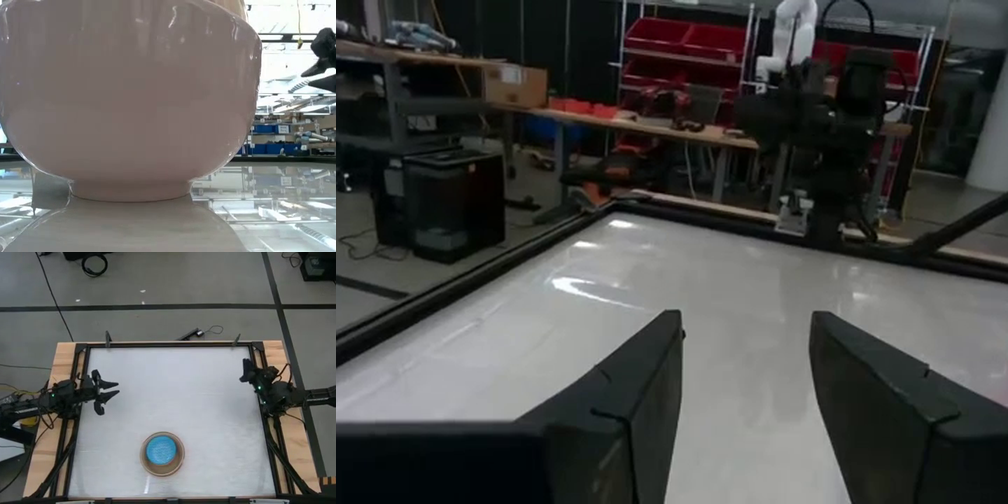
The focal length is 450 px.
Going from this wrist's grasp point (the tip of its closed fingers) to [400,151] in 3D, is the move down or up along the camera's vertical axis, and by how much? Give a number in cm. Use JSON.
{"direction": "up", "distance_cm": 49.4}

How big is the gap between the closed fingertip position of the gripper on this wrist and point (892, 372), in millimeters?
40

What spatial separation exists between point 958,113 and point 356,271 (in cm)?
424.4

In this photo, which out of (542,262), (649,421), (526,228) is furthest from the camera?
(526,228)

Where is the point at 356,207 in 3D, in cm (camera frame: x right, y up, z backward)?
(-183.8, 25.7, -281.7)

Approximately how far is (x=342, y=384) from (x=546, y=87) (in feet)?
8.262

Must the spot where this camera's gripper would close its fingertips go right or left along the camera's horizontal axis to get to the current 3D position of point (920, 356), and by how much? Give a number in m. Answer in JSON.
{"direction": "right", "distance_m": 0.231}

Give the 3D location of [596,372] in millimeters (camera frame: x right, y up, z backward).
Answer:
(-12, -20, -74)

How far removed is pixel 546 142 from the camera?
3.724 meters

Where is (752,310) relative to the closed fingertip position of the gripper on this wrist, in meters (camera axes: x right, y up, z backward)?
(0.071, -0.046, -0.399)

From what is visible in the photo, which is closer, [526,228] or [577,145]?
[526,228]

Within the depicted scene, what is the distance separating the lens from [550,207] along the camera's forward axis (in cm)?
295.8

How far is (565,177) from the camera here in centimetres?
274.6

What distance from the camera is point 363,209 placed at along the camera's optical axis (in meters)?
2.802

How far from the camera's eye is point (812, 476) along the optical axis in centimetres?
29.7

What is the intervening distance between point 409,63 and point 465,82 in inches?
20.90

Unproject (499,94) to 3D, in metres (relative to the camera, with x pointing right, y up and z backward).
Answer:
(-0.933, 0.855, -2.558)

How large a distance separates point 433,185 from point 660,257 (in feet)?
6.114

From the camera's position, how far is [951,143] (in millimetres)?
3656

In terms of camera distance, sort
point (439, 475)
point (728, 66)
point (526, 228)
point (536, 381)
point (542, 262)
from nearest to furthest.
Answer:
point (439, 475)
point (536, 381)
point (542, 262)
point (526, 228)
point (728, 66)

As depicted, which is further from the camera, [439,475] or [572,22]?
[572,22]

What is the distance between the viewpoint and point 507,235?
8.388ft

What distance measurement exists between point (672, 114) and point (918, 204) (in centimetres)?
203.2

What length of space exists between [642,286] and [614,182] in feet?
6.692

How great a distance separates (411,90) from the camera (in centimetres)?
309.4

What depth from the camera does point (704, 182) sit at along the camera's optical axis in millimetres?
2970
